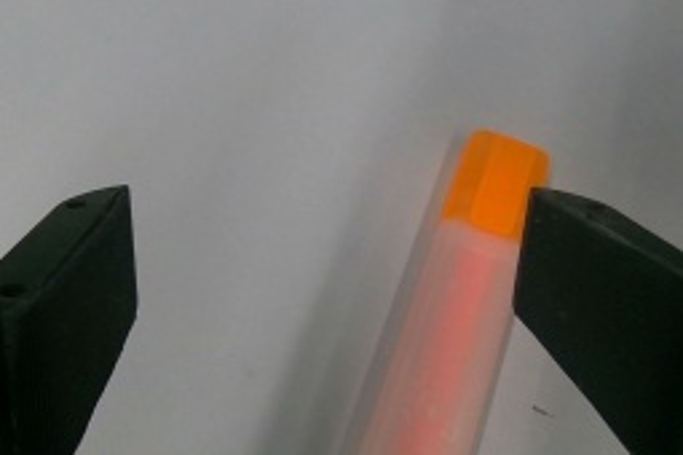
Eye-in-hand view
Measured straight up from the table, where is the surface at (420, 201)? around 0.0 cm
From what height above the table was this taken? around 16.7 cm
